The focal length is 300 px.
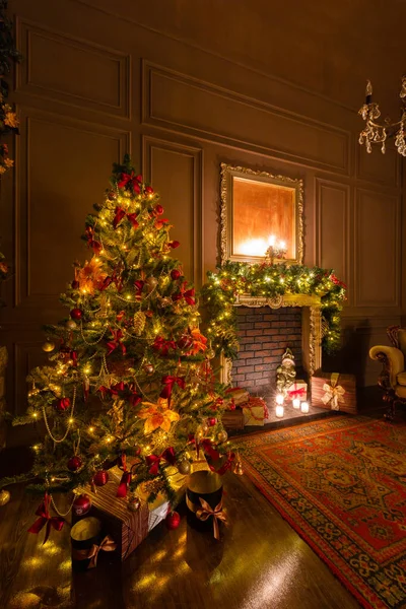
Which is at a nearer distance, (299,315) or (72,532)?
(72,532)

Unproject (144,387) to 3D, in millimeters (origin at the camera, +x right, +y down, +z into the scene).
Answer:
(-370, 525, 1882)

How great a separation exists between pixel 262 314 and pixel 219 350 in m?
0.87

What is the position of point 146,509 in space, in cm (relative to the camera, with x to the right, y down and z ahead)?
(-29, 106, 154)

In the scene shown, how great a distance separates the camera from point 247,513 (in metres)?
1.76

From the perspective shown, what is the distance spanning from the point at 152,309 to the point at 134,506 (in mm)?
1055

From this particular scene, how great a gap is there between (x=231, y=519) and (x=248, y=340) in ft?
7.06

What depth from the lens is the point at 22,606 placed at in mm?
1203

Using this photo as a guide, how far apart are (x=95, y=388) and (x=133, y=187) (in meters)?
1.44

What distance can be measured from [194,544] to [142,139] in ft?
11.3

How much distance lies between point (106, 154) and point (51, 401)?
2.47 meters

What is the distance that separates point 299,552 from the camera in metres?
1.48

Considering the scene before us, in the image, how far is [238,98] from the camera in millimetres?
3625

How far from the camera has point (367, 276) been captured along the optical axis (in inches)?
182

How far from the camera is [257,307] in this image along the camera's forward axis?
3.67 m

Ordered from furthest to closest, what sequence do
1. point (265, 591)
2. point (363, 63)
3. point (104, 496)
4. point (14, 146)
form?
point (363, 63) → point (14, 146) → point (104, 496) → point (265, 591)

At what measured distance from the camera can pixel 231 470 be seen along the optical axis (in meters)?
2.13

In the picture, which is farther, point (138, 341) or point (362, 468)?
point (362, 468)

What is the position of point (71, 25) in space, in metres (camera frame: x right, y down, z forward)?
(-1.26, -2.68, 2.85)

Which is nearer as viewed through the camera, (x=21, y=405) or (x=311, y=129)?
(x=21, y=405)

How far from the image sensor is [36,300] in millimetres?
2734

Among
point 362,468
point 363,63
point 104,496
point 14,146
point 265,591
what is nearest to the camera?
point 265,591

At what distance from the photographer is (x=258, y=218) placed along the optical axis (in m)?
3.76
